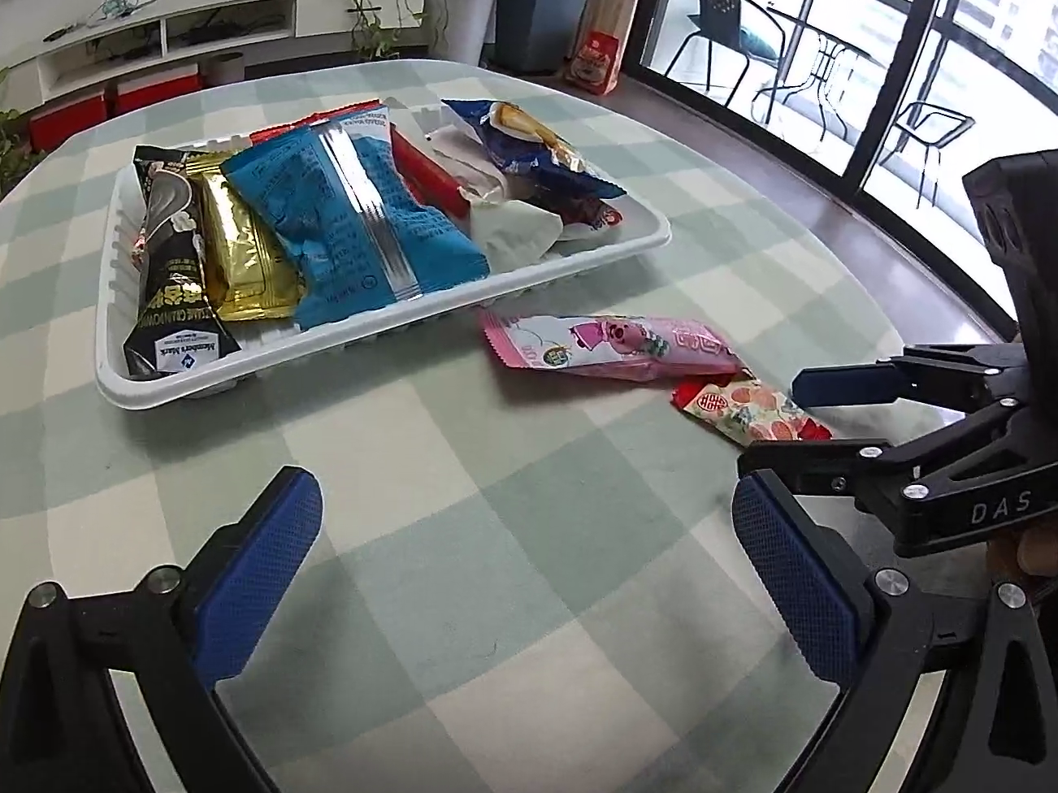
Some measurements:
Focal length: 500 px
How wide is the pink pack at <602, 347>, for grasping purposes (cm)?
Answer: About 2.8 cm.
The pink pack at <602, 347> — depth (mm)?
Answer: It's about 214 mm away.
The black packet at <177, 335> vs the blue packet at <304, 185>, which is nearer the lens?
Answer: The nearer one is the black packet.
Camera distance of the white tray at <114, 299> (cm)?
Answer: About 16.5 cm.
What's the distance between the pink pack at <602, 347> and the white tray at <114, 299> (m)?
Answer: Best guess: 0.220 m.
